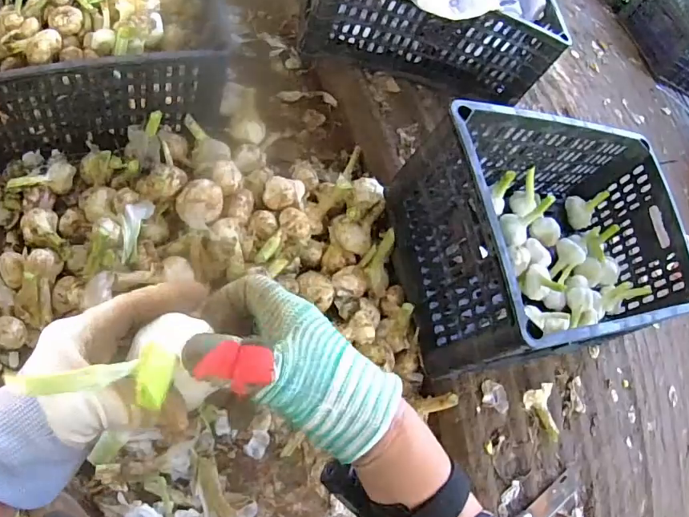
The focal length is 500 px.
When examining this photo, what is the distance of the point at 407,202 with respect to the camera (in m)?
0.70

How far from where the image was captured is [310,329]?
10.33 inches

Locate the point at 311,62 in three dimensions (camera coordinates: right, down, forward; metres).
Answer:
(-0.052, -0.396, 0.944)

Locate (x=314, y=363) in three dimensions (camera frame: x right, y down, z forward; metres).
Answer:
(-0.015, 0.053, 0.249)

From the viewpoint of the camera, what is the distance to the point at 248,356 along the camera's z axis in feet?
0.77

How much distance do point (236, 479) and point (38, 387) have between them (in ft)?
1.67

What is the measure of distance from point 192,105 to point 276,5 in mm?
475

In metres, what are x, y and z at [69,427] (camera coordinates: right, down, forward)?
(-0.131, 0.081, 0.201)

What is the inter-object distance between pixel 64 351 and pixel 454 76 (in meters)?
0.85

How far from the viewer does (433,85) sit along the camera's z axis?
0.88m

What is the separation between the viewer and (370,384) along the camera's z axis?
0.832 ft

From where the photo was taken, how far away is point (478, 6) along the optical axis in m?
0.67

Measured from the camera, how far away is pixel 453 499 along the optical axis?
0.838 feet

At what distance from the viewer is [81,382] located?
0.18m

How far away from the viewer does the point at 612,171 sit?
2.605ft

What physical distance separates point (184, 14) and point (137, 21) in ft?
0.52
